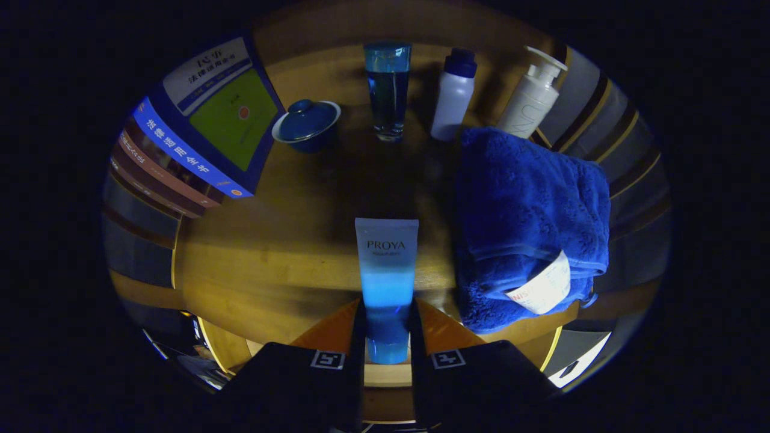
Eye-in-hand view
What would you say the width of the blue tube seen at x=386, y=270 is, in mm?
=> 31
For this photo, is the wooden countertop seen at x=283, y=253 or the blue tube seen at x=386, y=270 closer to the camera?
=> blue tube
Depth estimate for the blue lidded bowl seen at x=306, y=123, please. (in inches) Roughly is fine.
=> 6
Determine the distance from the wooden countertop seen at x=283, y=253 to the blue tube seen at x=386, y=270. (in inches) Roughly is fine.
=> 5
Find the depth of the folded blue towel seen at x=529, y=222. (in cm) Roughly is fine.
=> 10
